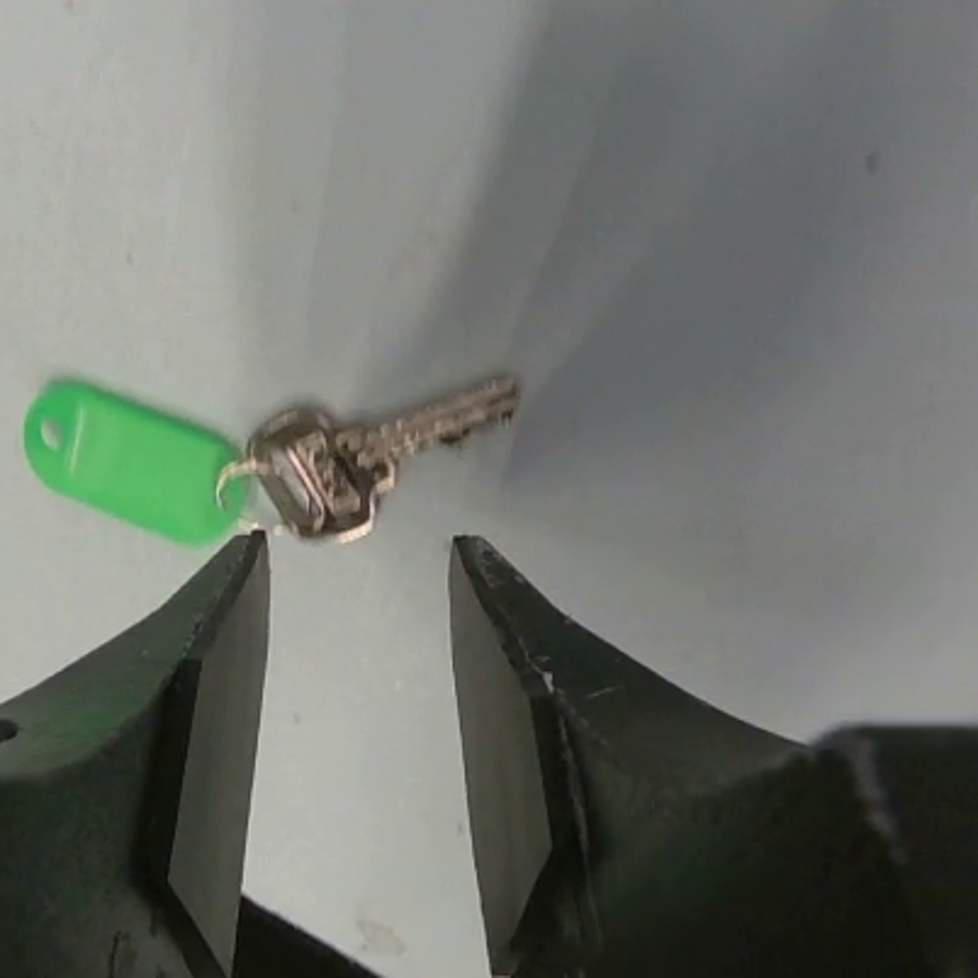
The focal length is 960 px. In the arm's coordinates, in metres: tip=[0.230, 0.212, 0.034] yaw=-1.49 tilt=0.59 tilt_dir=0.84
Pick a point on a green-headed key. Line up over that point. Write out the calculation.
Green-headed key: pixel (108, 451)
Spot straight below the gripper: (411, 489)
Error right in the picture ≈ -0.061 m
Error up in the picture ≈ -0.003 m
Picture right, in the arm's axes = (cos(yaw), sin(yaw)) = (cos(-1.49), sin(-1.49)) = (0.081, -0.997)
Picture up, in the arm's axes = (-sin(yaw), cos(yaw)) = (0.997, 0.081)
Move = error right * picture right + error up * picture up = -0.061 * (0.081, -0.997) + (-0.003) * (0.997, 0.081) = (-0.008, 0.061) m
Goal = tip + move = (0.230, 0.212) + (-0.008, 0.061) = (0.222, 0.273) m
Length of the move = sqrt((-0.008)^2 + 0.061^2) = 0.062 m
Lined up already (within 0.02 m)? 0.062 >= 0.02, so no
